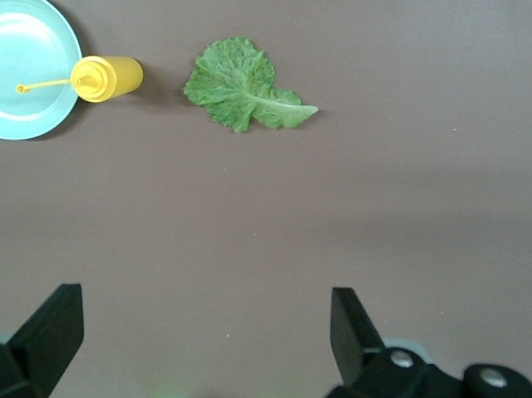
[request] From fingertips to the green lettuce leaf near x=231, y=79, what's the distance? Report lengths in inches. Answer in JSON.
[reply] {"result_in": 16.6}
